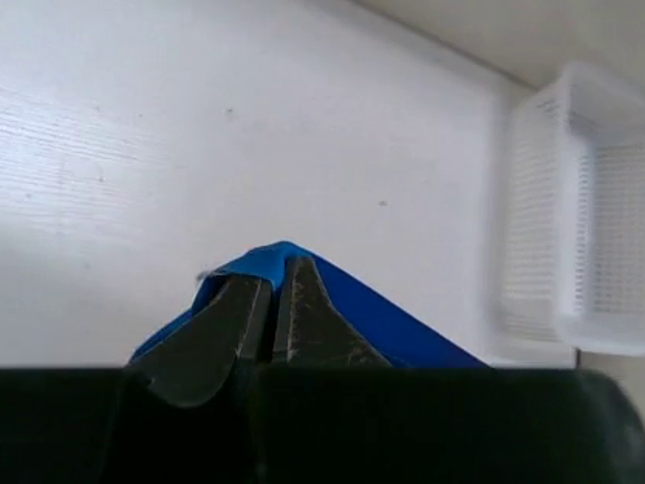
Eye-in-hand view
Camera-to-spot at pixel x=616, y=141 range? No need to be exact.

~904 millimetres

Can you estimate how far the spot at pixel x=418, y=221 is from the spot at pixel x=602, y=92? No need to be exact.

~312 millimetres

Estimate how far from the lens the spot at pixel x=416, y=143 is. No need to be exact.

~722 millimetres

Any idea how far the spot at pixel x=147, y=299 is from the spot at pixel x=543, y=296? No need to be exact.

~461 millimetres

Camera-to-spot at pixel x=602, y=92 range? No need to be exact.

~786 millimetres

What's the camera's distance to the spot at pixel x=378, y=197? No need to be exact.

~682 millimetres

